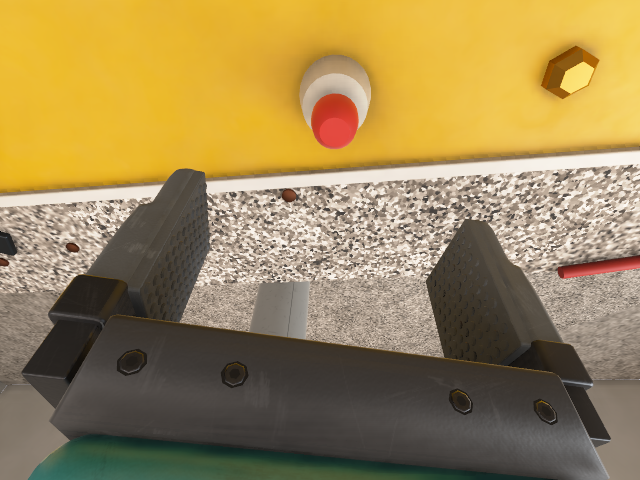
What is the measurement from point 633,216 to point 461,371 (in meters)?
0.44

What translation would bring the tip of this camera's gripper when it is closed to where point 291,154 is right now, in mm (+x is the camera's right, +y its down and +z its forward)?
(-28, -70, 148)

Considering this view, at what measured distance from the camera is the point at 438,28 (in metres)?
0.21

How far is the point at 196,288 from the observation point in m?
1.65

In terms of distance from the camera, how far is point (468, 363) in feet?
0.23

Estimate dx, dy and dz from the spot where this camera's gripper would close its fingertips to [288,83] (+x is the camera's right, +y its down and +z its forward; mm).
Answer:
(-27, -111, 109)

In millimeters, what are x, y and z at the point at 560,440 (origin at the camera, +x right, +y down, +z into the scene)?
(45, 37, 62)

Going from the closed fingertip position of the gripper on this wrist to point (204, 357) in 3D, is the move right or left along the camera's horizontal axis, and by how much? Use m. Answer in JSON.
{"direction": "left", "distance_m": 0.025}

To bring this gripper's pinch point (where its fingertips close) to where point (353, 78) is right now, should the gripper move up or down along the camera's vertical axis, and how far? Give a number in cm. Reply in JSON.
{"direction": "up", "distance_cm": 10.0}

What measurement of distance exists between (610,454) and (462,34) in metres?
2.62

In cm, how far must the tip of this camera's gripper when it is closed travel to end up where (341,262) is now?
30.9

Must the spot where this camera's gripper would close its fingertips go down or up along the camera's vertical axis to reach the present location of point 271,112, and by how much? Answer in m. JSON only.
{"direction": "up", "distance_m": 0.096}

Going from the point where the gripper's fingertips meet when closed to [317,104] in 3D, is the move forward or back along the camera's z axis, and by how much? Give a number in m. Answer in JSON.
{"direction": "forward", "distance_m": 0.070}

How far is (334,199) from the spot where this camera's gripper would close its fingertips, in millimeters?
241

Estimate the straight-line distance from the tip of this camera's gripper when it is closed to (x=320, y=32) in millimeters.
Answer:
160

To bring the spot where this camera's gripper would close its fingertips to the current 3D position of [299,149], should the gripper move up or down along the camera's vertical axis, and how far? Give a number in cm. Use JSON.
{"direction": "up", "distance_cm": 7.3}

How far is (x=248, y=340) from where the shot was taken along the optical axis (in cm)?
6.4

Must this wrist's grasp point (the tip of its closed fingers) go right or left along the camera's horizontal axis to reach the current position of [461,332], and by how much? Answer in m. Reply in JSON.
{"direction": "right", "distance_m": 0.045}

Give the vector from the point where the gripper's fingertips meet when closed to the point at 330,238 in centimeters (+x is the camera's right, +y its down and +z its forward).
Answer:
(0.9, 0.1, 27.7)

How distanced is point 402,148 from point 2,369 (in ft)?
10.91
